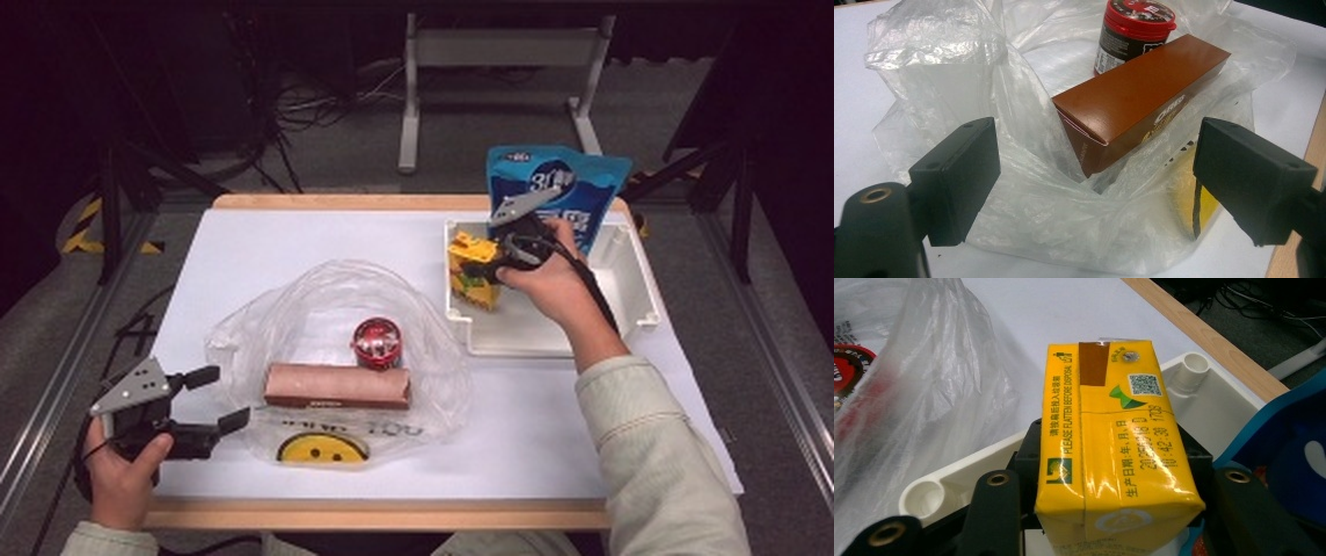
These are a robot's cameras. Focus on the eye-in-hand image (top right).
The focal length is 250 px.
Measured from the camera, the spot at (x=956, y=166) is 7 cm away.
When the spot at (x=1156, y=58) and the spot at (x=1105, y=115) are compared by camera distance, the farther is the spot at (x=1156, y=58).
As far as I can tell, the spot at (x=1122, y=17) is 21 cm from the camera.
The camera is separated from the spot at (x=1022, y=88) by 15 cm.
